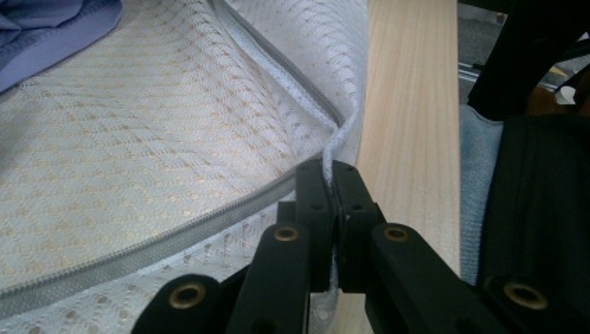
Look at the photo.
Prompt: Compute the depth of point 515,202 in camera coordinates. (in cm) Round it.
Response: 17cm

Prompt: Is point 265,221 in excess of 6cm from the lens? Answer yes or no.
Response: yes

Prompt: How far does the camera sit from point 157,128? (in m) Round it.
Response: 0.14m

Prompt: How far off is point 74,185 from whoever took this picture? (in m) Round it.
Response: 0.13m

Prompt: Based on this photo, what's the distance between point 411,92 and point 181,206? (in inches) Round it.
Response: 5in

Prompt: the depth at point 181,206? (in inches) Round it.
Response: 4in

